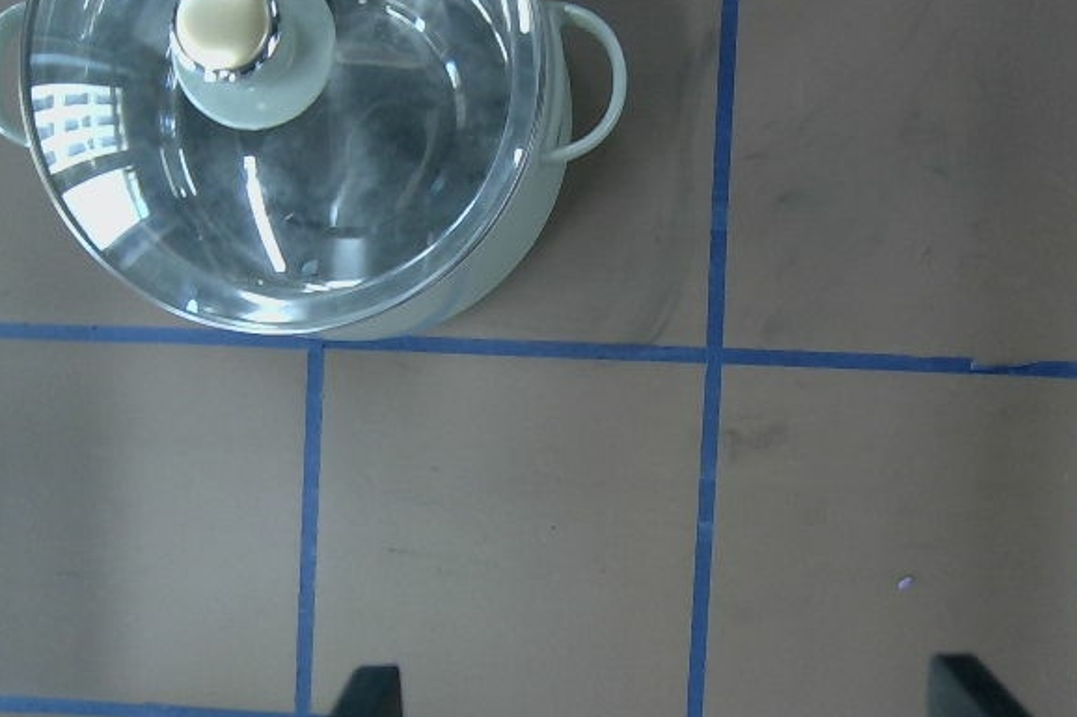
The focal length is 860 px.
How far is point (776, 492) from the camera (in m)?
0.522
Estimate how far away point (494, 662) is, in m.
0.534
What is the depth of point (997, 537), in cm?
51.8
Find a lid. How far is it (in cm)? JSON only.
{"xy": [286, 103], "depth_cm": 35.6}
